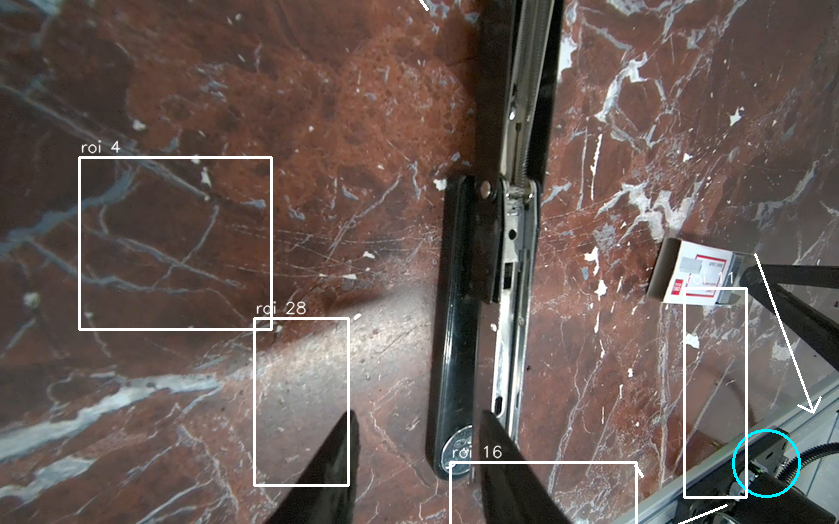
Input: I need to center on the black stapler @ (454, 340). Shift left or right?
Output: right
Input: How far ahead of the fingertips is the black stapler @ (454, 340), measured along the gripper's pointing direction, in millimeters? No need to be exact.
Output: 49
